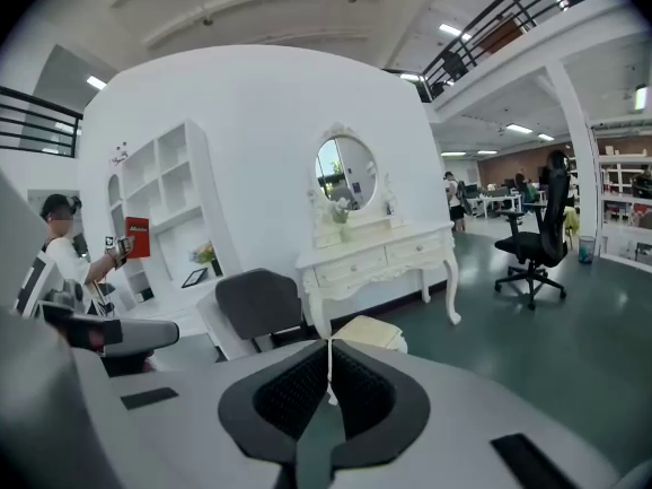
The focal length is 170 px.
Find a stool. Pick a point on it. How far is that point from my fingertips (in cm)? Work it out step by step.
Where the fingertips would meet: pixel (325, 335), depth ≈ 10.7 cm
Stool: pixel (369, 332), depth ≈ 72.1 cm
Forward = object depth - fingertip depth = 72.1 - 10.7 = 61.4 cm
Right of the fingertips ≈ 15.7 cm
Down from the fingertips ≈ 29.5 cm
Distance = √(forward² + right² + down²) = √(61.4² + 15.7² + 29.5²) = 69.9 cm
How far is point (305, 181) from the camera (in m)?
1.135
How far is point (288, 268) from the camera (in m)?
1.232
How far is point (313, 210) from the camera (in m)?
1.180
